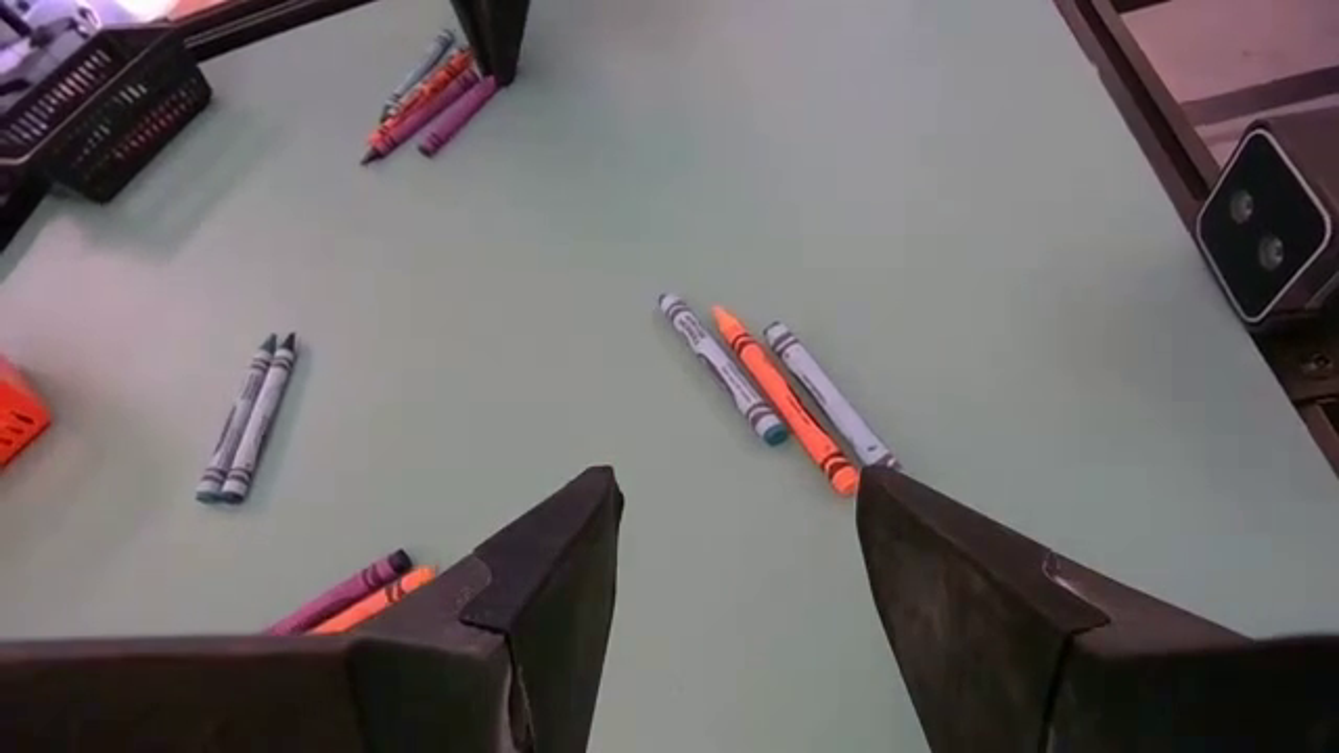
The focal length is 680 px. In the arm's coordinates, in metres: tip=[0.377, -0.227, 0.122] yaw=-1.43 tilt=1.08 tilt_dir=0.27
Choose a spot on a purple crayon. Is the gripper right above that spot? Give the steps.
Purple crayon: at (475, 97)
Going straight down, the gripper lands at: (805, 706)
Error right in the picture ≈ -0.154 m
Error up in the picture ≈ 0.349 m
Picture right, in the arm's axes = (cos(yaw), sin(yaw)) = (cos(-1.43), sin(-1.43)) = (0.140, -0.990)
Picture up, in the arm's axes = (-sin(yaw), cos(yaw)) = (0.990, 0.140)
Move = error right × picture right + error up × picture up = -0.154 × (0.140, -0.990) + 0.349 × (0.990, 0.140) = (0.324, 0.201) m
Goal = tip + move = (0.377, -0.227) + (0.324, 0.201) = (0.701, -0.026) m
Distance to move = √(0.324² + 0.201²) = 0.381 m
Lined up (within 0.02 m)? 0.381 ≥ 0.02, so no
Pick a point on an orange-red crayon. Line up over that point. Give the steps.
Orange-red crayon: at (821, 448)
Going straight down, the gripper lands at: (805, 706)
Error right in the picture ≈ 0.015 m
Error up in the picture ≈ 0.073 m
Picture right, in the arm's axes = (cos(yaw), sin(yaw)) = (cos(-1.43), sin(-1.43)) = (0.140, -0.990)
Picture up, in the arm's axes = (-sin(yaw), cos(yaw)) = (0.990, 0.140)
Move = error right × picture right + error up × picture up = 0.015 × (0.140, -0.990) + 0.073 × (0.990, 0.140) = (0.074, -0.005) m
Goal = tip + move = (0.377, -0.227) + (0.074, -0.005) = (0.451, -0.232) m
Distance to move = √(0.074² + (-0.005)²) = 0.074 m
Lined up to begin with (within 0.02 m)? 0.074 ≥ 0.02, so no
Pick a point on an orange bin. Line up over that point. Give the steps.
Orange bin: at (26, 417)
Going straight down, the gripper lands at: (805, 706)
Error right in the picture ≈ -0.398 m
Error up in the picture ≈ 0.170 m
Picture right, in the arm's axes = (cos(yaw), sin(yaw)) = (cos(-1.43), sin(-1.43)) = (0.140, -0.990)
Picture up, in the arm's axes = (-sin(yaw), cos(yaw)) = (0.990, 0.140)
Move = error right × picture right + error up × picture up = -0.398 × (0.140, -0.990) + 0.170 × (0.990, 0.140) = (0.113, 0.418) m
Goal = tip + move = (0.377, -0.227) + (0.113, 0.418) = (0.490, 0.191) m
Distance to move = √(0.113² + 0.418²) = 0.433 m
Lined up to begin with (within 0.02 m)? 0.433 ≥ 0.02, so no
